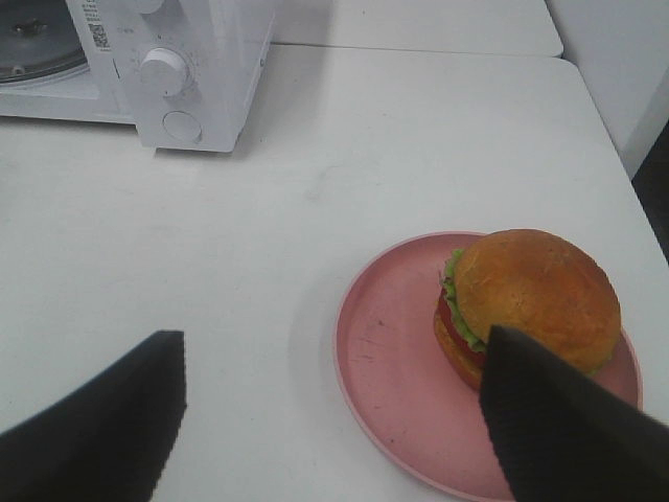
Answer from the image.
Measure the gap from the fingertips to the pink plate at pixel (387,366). Looks like 271 mm.
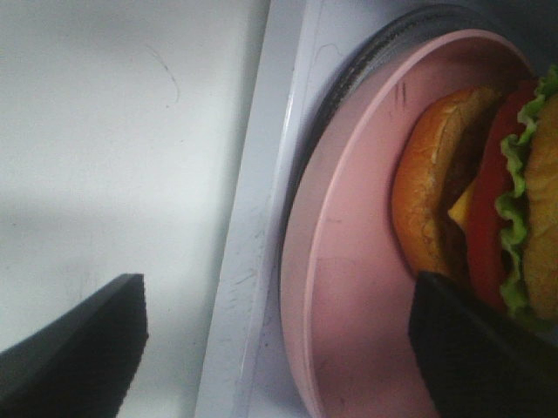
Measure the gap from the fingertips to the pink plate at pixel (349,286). Looks like 84 mm.
